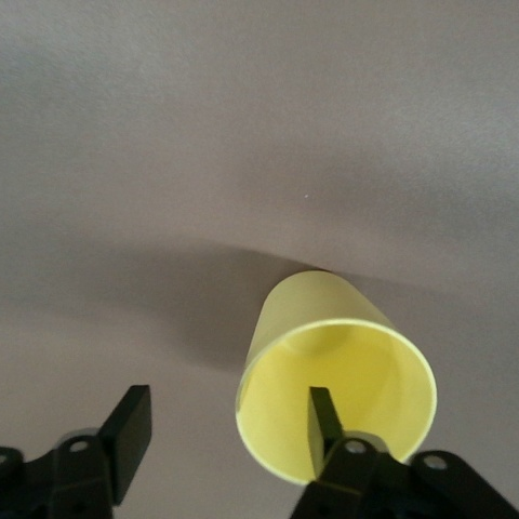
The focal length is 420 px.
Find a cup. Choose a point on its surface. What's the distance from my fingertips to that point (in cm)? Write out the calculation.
Where the fingertips would meet: at (228, 422), depth ≈ 16.4 cm
Cup: at (321, 335), depth ≈ 23.9 cm
Ahead = object depth − fingertip depth = 23.9 − 16.4 = 7.5 cm
Right of the fingertips ≈ 4.9 cm
Down from the fingertips ≈ -2.1 cm
Total distance = √(ahead² + right² + down²) = √(7.5² + 4.9² + (-2.1)²) = 9.2 cm
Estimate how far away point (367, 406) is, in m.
0.199
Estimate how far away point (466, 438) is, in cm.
26.2
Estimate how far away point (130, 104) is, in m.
0.204
